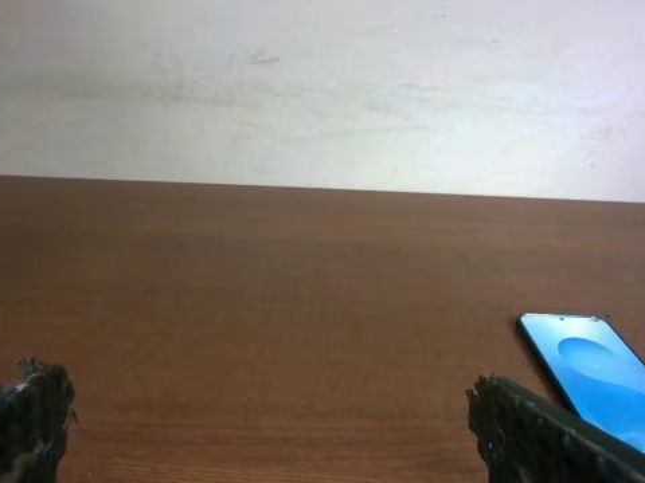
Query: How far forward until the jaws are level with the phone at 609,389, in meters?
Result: Roughly 0.160 meters.
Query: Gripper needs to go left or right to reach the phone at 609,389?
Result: Hmm, right.
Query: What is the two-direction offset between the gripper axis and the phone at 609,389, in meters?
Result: Go 0.236 meters to the right and 0.159 meters down.
